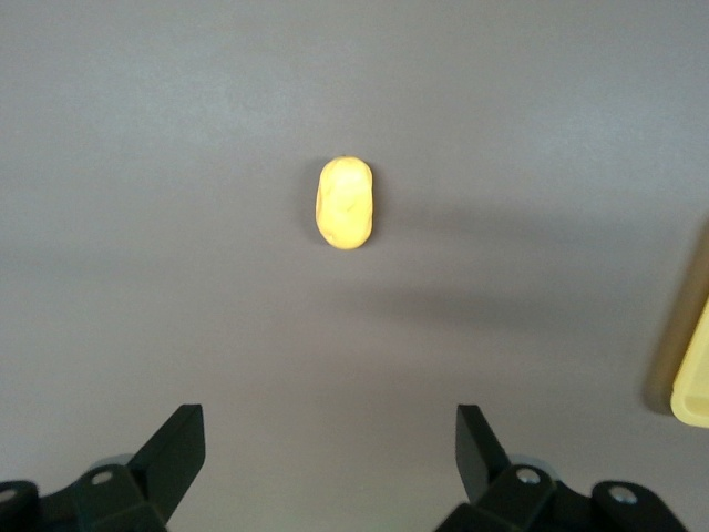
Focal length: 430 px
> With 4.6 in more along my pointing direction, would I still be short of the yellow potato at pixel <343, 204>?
yes
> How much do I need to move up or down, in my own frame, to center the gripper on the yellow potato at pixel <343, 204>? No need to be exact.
up 4 in
